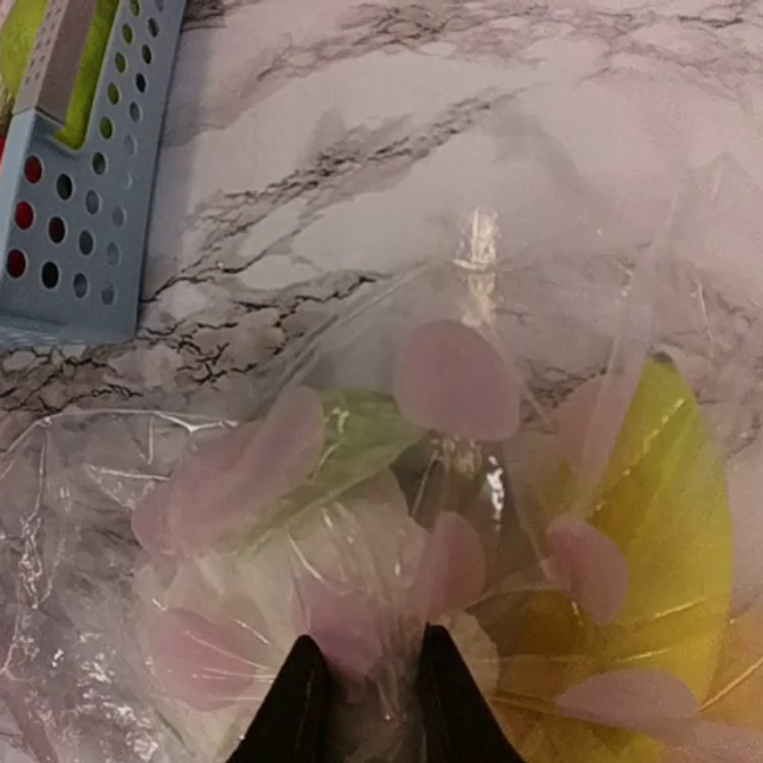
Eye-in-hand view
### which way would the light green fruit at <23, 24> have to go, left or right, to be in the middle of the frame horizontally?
right

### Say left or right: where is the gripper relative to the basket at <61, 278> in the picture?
right

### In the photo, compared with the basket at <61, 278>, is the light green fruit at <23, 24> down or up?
up

